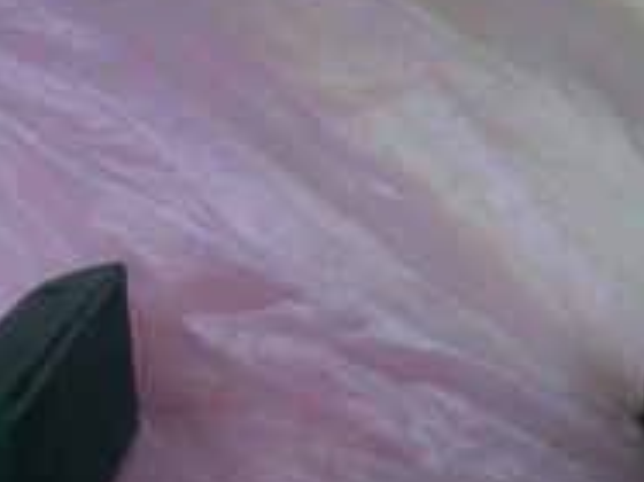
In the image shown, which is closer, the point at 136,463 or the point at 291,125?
the point at 136,463

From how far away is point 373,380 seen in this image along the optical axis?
0.306 ft

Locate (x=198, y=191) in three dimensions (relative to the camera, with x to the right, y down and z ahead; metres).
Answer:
(-0.020, -0.008, 0.122)

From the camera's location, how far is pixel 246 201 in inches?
4.77

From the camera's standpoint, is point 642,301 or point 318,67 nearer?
point 642,301

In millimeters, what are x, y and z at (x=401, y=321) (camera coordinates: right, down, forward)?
(10, 10, 95)

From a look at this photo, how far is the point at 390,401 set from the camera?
3.64 inches

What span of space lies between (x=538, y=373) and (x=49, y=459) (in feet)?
0.187

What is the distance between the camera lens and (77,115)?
0.130 m

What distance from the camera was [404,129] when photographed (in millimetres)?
128

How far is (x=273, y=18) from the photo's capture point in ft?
0.462

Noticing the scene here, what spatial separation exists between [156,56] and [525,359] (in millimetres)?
85

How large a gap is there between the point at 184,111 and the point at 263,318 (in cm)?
4.9

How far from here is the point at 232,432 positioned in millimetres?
93

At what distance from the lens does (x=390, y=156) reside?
0.412ft
